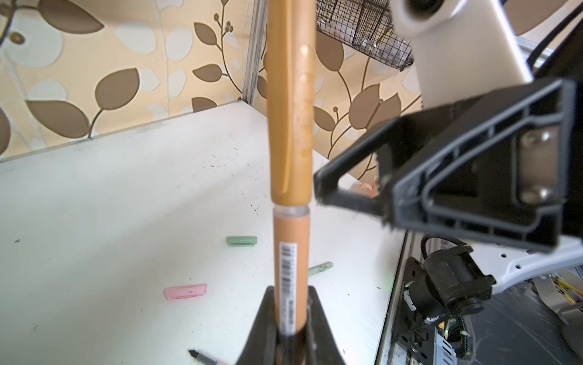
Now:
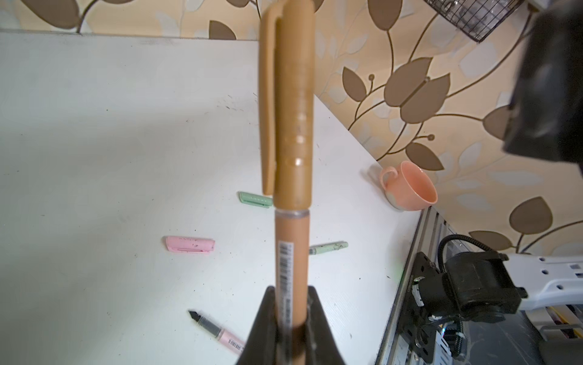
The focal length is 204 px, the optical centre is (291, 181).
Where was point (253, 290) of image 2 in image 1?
[245, 322]
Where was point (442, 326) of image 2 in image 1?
[444, 327]
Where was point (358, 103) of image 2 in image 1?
[330, 132]
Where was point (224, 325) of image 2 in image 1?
[220, 359]
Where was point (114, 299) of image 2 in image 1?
[125, 350]
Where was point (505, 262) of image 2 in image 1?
[471, 253]
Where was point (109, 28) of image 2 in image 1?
[112, 127]
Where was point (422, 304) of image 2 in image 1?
[414, 308]
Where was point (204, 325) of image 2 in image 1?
[202, 360]
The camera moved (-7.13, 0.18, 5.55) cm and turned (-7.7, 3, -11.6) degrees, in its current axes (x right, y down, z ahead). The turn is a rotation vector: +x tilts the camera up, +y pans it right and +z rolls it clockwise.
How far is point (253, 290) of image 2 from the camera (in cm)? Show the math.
In image 1: (245, 322)
Lens distortion: small, but non-square pixels can throw off triangulation
Estimated depth ~ 27.7 cm
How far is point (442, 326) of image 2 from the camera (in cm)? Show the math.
In image 1: (444, 327)
Lens distortion: small, but non-square pixels can throw off triangulation
Estimated depth ~ 39.2 cm
